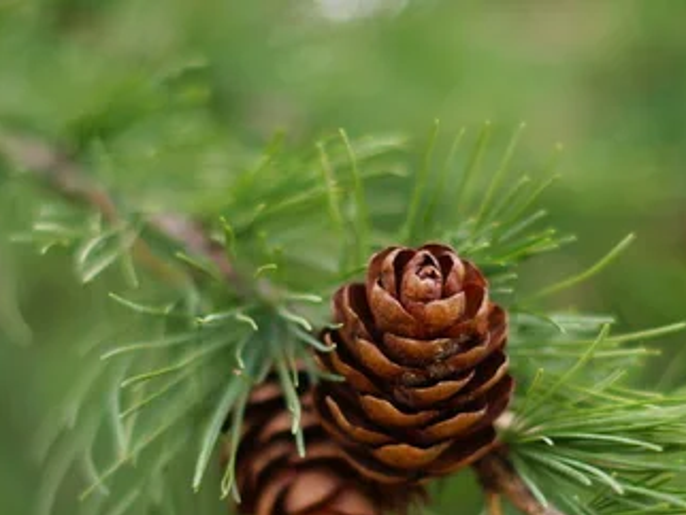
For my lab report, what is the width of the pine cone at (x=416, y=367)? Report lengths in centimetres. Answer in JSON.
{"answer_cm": 2.2}
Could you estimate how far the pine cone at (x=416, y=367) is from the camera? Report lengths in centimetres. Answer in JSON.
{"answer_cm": 21.7}
